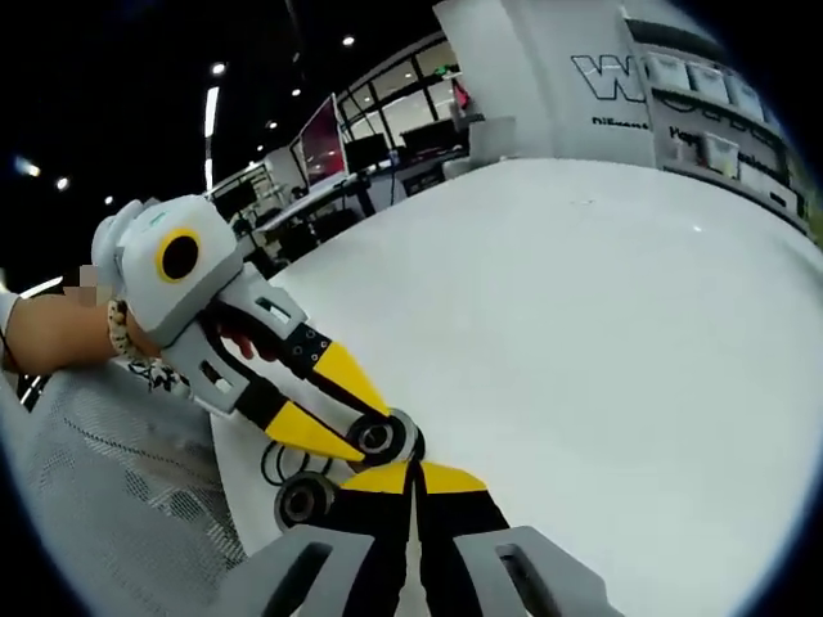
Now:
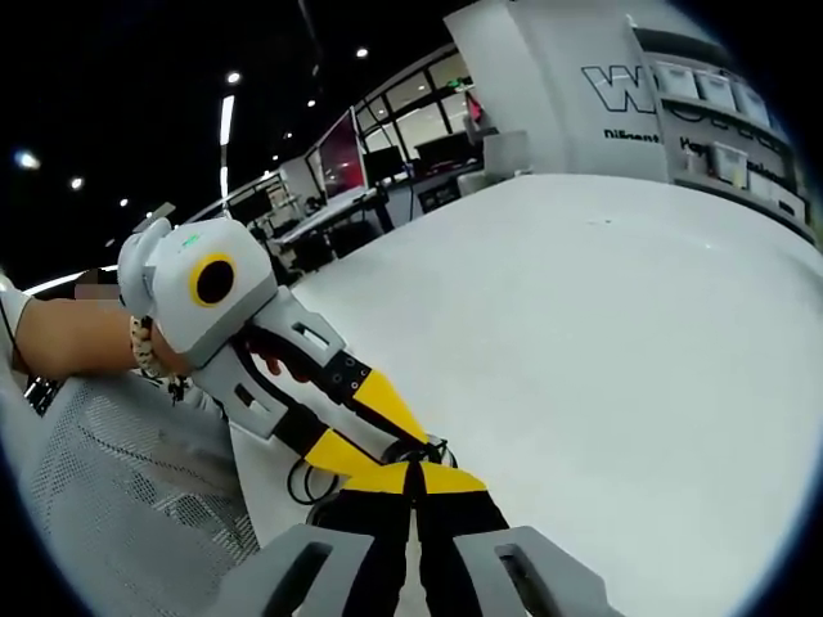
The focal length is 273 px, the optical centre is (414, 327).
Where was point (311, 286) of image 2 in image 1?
[293, 273]
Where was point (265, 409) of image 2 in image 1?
[229, 384]
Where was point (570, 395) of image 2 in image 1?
[545, 370]
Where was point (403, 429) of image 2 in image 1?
[363, 402]
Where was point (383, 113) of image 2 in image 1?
[369, 101]
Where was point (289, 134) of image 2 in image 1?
[274, 124]
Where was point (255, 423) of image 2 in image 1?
[219, 399]
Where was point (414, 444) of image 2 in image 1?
[377, 417]
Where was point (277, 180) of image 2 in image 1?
[261, 171]
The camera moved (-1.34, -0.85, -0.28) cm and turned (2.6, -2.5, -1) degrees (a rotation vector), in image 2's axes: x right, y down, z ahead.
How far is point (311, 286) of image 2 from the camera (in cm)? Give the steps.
In image 1: (293, 273)
Lens distortion: too large to triangulate
Estimated depth ≈ 50.9 cm
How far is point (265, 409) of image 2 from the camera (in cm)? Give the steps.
In image 1: (229, 384)
Lens distortion: too large to triangulate
Estimated depth ≈ 12.3 cm
